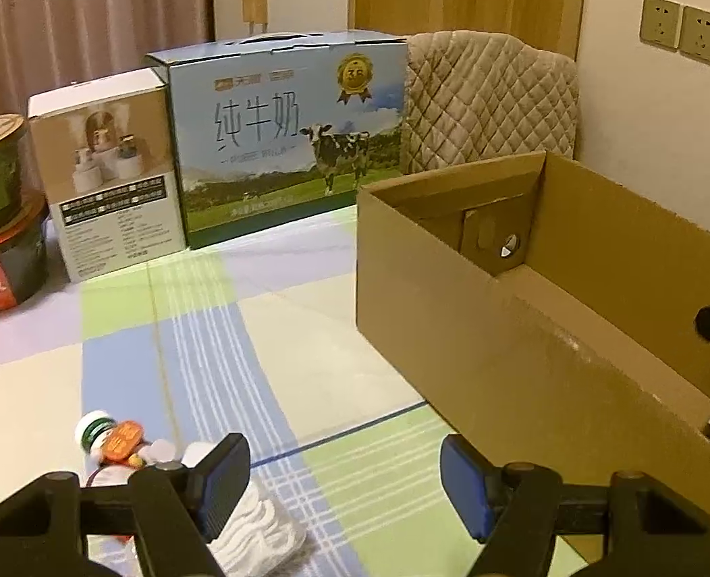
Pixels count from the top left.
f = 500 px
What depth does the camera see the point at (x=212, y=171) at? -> ~47.3 centimetres.
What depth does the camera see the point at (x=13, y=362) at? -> ~35.7 centimetres.
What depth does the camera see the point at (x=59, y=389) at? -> ~33.8 centimetres.
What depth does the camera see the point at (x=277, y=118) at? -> ~48.2 centimetres.
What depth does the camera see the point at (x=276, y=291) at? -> ~45.0 centimetres.
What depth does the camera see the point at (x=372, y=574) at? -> ~24.2 centimetres.
